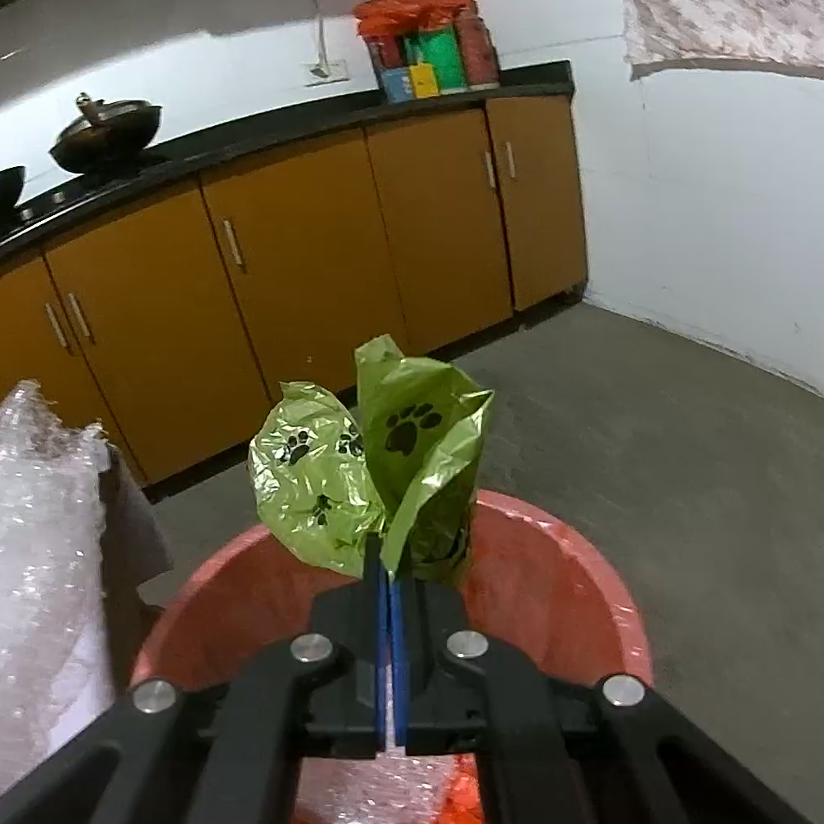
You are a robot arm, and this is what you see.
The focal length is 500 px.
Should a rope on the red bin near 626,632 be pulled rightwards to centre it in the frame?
no
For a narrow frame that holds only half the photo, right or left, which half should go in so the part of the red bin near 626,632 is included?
right
